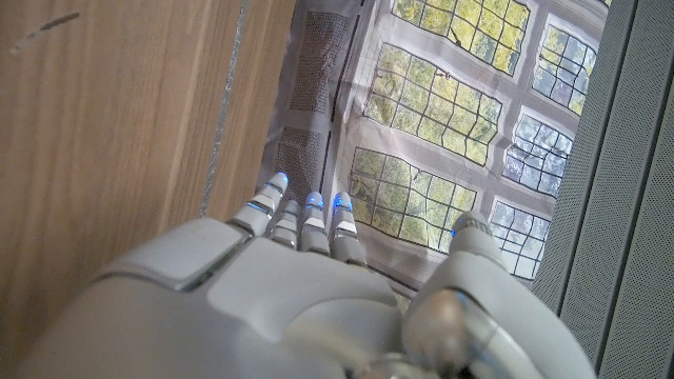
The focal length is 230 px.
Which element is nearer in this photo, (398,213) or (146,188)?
(146,188)

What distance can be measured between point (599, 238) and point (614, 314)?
1.015 feet

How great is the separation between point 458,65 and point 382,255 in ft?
1.501

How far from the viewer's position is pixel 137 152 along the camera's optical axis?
17.6 centimetres

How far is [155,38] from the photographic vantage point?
169 mm

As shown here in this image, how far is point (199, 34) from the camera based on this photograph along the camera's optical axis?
0.218 m

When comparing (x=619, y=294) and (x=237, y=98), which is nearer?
(x=237, y=98)

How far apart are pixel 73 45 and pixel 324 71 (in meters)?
0.456

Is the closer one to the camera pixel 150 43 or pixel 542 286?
pixel 150 43

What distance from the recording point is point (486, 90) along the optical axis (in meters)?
0.584

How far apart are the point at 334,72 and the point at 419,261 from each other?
43.9 cm

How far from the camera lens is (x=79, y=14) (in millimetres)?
118

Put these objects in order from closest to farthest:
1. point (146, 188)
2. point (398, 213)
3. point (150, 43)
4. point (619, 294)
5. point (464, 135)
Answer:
point (150, 43), point (146, 188), point (398, 213), point (464, 135), point (619, 294)

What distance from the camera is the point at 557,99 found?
0.632 meters

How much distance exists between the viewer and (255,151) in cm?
48.6

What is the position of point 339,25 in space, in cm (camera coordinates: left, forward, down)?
(0.4, 52.3, -35.6)

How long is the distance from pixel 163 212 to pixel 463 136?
61.3 centimetres

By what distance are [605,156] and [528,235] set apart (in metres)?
1.003

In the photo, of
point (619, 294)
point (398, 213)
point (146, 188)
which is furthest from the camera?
point (619, 294)

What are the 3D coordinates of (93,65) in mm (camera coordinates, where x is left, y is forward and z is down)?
(138, 131, -68)

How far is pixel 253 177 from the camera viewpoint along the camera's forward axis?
51.7cm

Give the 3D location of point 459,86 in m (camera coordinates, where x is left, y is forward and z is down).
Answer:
(-0.286, 0.565, -0.248)

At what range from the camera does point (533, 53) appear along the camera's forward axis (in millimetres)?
605
